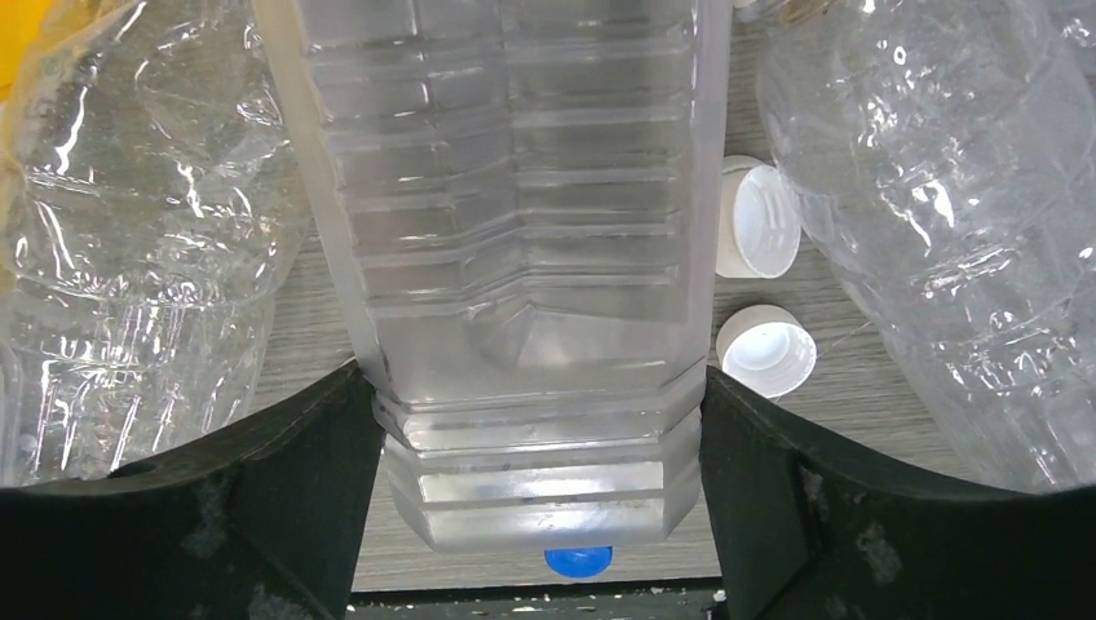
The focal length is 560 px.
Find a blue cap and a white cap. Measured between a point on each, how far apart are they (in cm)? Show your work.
Blue cap: pixel (577, 562), depth: about 24.1 cm
White cap: pixel (767, 349), depth: about 18.8 cm
Difference across the image: about 11.4 cm
Depth difference = 24.1 - 18.8 = 5.3 cm
Distance = sqrt(difference across the image^2 + depth difference^2) = sqrt(11.4^2 + 5.3^2) = 12.6 cm
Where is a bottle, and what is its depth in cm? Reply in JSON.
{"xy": [926, 100], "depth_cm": 12.0}
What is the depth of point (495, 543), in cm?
14.2
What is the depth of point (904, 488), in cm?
6.5
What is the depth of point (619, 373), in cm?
12.2
